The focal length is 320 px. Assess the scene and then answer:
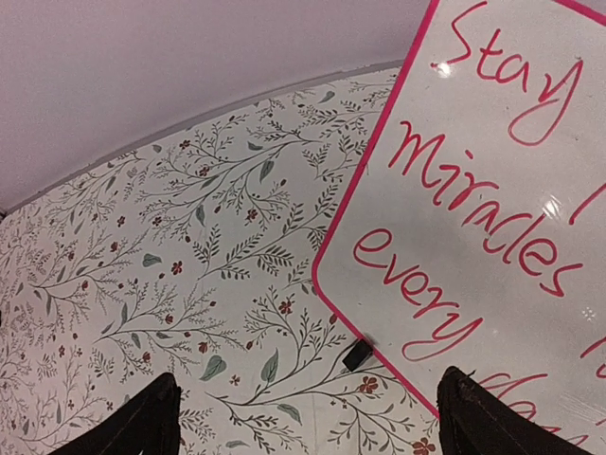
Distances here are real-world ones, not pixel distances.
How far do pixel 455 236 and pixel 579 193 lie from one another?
0.263 feet

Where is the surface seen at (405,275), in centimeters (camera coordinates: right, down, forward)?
(6.9, 3.3, 21.2)

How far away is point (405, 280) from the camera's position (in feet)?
0.70

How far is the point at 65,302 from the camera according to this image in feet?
1.25

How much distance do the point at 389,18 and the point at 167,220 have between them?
404 mm

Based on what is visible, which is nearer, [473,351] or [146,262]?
[473,351]

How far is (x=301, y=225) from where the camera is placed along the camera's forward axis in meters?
0.34

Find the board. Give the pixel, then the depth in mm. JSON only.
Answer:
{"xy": [492, 209], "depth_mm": 163}

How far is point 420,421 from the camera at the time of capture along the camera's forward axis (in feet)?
0.74

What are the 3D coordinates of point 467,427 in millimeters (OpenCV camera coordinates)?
(46, 57, 71)

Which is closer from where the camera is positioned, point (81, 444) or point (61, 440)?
point (81, 444)

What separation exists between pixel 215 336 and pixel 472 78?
31.0cm

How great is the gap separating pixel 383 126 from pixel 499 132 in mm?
79

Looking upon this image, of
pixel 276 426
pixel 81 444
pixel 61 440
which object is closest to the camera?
pixel 81 444

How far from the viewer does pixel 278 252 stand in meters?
0.33

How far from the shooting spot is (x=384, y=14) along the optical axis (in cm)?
36.6

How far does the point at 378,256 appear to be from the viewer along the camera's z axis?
0.23m

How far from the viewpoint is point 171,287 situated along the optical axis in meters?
0.34
